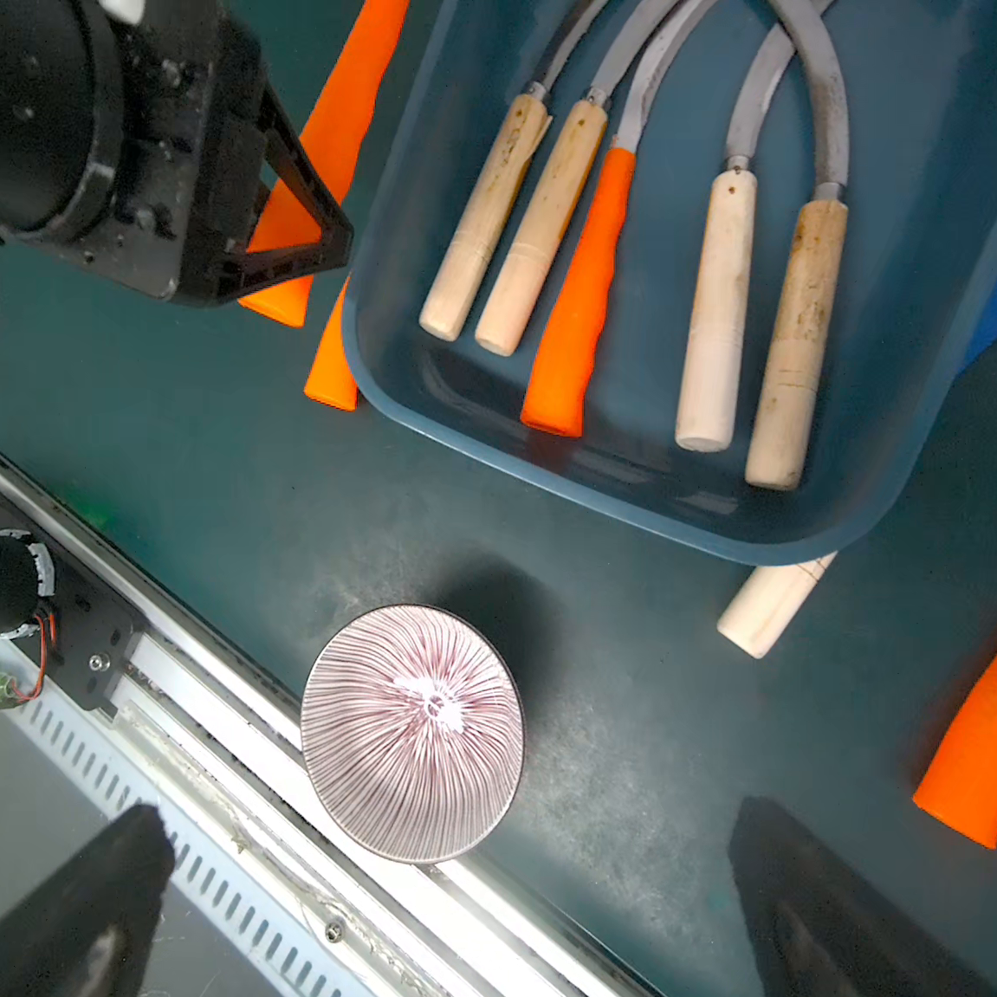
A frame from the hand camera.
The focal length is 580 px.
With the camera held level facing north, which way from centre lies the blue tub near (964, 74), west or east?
east
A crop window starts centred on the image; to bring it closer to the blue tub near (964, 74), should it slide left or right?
right
